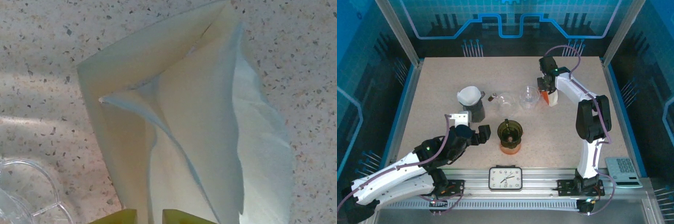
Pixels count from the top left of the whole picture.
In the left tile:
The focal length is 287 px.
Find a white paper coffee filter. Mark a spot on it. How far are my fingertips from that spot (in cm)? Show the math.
Where the fingertips would meet: at (149, 223), depth: about 9.3 cm
White paper coffee filter: at (203, 129), depth: about 18.9 cm
Ahead = object depth - fingertip depth = 18.9 - 9.3 = 9.6 cm
Right of the fingertips: about 3.7 cm
Down from the fingertips: about -2.7 cm
Total distance = sqrt(ahead^2 + right^2 + down^2) = sqrt(9.6^2 + 3.7^2 + (-2.7)^2) = 10.6 cm
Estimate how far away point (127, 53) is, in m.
0.188
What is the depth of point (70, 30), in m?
0.190
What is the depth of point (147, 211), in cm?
18.0
